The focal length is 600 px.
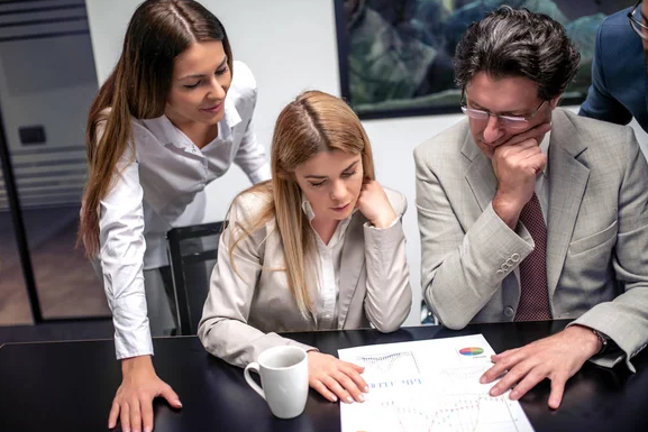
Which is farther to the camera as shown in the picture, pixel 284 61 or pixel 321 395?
pixel 284 61

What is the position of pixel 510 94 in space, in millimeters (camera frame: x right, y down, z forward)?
(400, -260, 1295)

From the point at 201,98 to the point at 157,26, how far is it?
0.65ft

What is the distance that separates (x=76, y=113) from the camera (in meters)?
3.40

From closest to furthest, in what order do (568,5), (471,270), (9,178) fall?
1. (471,270)
2. (568,5)
3. (9,178)

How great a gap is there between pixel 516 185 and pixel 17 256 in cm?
339

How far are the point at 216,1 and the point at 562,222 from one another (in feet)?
6.42

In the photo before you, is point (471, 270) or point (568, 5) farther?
point (568, 5)

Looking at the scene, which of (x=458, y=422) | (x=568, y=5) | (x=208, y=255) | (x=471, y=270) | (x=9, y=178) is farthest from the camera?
(x=9, y=178)

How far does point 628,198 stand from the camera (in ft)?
4.58

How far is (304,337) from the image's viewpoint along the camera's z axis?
137 centimetres

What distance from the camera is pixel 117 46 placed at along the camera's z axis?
2.81m

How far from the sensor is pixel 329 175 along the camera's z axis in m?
1.37

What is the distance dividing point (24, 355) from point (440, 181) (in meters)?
1.10

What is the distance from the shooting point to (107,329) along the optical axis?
3.32m

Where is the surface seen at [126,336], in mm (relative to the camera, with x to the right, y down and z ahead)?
(-421, 256, 1291)

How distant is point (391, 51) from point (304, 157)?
1520mm

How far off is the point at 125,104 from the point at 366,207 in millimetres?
654

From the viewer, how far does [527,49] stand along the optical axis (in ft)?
4.20

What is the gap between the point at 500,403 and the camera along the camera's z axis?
3.48 feet

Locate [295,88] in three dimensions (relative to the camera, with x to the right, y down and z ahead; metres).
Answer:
(-0.13, -0.60, 2.83)

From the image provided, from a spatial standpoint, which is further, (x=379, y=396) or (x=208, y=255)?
(x=208, y=255)

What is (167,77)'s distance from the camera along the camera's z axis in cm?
151
